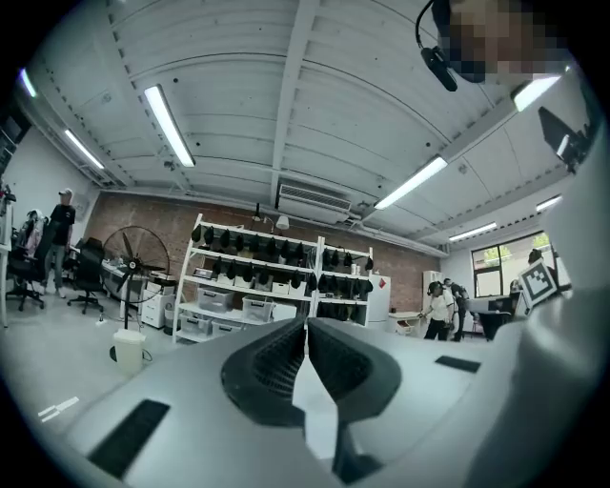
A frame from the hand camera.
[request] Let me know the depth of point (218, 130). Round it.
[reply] 63 inches
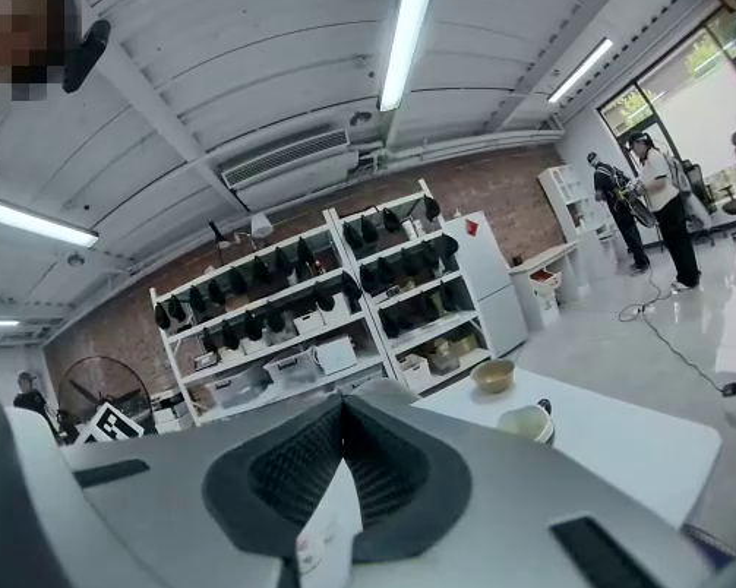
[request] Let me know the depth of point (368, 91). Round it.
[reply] 73 inches
